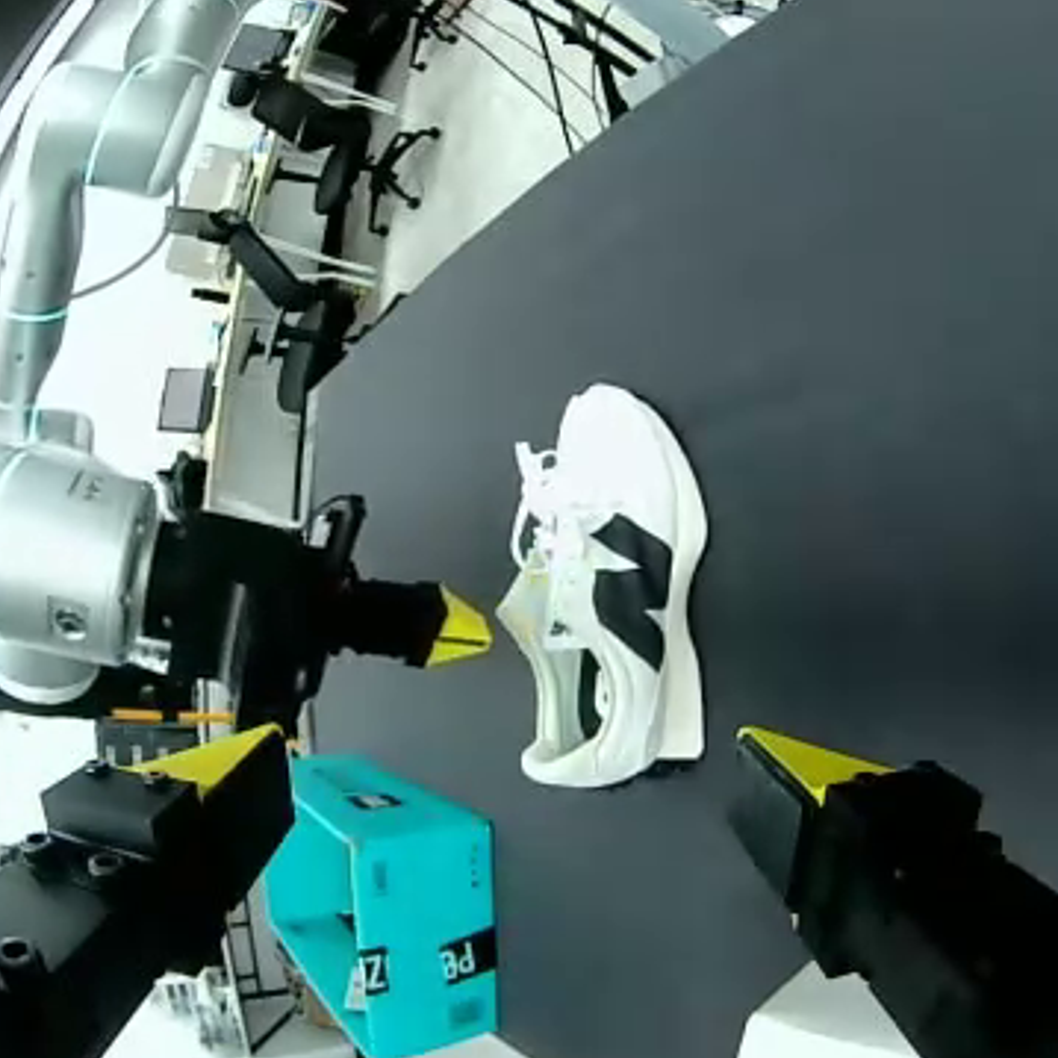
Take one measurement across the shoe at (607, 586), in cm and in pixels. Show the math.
Physical size ≈ 12.1 cm
Edge pixels: (514, 585), (688, 587)
Apparent size = √((688 - 514)² + (587 - 585)²) = 174 px
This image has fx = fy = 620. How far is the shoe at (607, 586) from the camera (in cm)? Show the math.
Depth = focal length × physical size / apparent size = 620 × 12.1 / 174 = 43.1 cm
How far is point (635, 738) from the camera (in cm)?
37.3
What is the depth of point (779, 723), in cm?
35.5
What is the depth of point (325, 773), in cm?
75.3
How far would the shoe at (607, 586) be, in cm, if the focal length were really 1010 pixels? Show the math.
Depth = focal length × physical size / apparent size = 1010 × 12.1 / 174 = 70.2 cm
